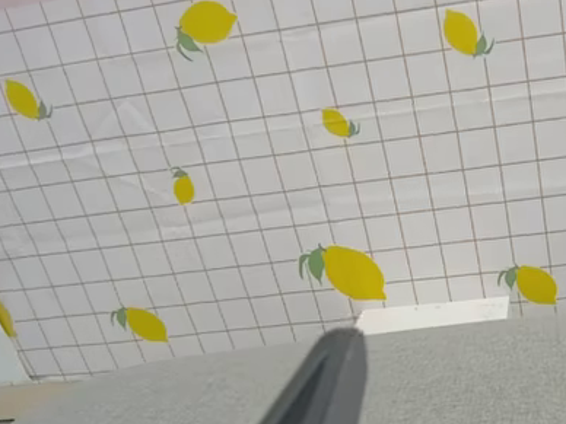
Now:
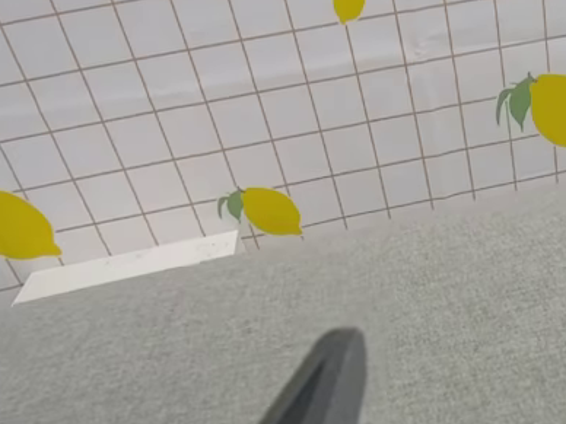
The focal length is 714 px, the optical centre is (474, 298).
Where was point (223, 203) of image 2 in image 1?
[503, 275]
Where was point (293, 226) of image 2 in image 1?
[550, 298]
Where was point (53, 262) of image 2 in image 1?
[378, 304]
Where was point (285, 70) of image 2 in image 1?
[564, 183]
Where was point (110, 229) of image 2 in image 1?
[421, 285]
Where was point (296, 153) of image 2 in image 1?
[562, 243]
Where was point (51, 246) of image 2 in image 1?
[380, 293]
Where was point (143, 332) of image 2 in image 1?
[555, 344]
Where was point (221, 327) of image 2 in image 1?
out of view
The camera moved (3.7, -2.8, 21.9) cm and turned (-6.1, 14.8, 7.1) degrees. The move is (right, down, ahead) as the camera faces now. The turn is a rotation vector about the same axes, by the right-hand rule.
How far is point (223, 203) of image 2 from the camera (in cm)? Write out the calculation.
Same point in image 1: (503, 275)
Lens distortion: small
Without the rotation = (503, 275) rotated by (6.1, -14.8, -7.1) degrees = (308, 205)
Shift in x = 308 - 223 = 85 px
Pixels from centre = 308 - 474 = -166 px
Depth = (focal length * move right - pixels from centre * move ahead) / shift = (714 * 3.7 - (-166) * 21.9) / 85 = (2641.8 - (-3635.4)) / 85 = 6277.2 / 85 = 73.8 cm
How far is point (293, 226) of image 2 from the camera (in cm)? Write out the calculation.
Same point in image 1: (550, 298)
Lens distortion: small
Without the rotation = (550, 298) rotated by (6.1, -14.8, -7.1) degrees = (359, 223)
Shift in x = 359 - 293 = 66 px
Pixels from centre = 359 - 474 = -115 px
Depth = (focal length * move right - pixels from centre * move ahead) / shift = (714 * 3.7 - (-115) * 21.9) / 66 = (2641.8 - (-2518.5)) / 66 = 5160.3 / 66 = 78.2 cm
